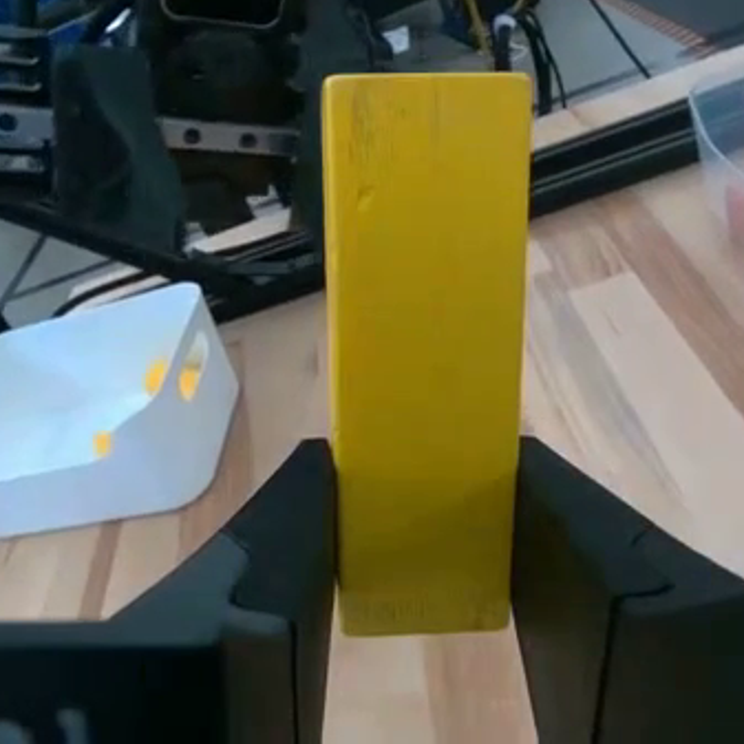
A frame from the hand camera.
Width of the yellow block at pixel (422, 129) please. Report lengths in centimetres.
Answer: 2.4 centimetres
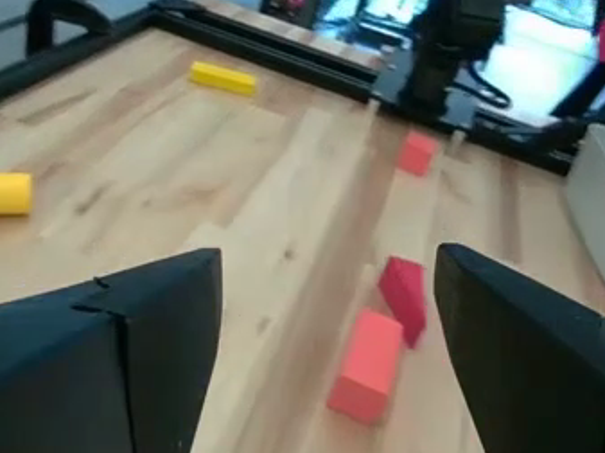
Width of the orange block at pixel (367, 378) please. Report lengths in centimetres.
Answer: 3.2 centimetres
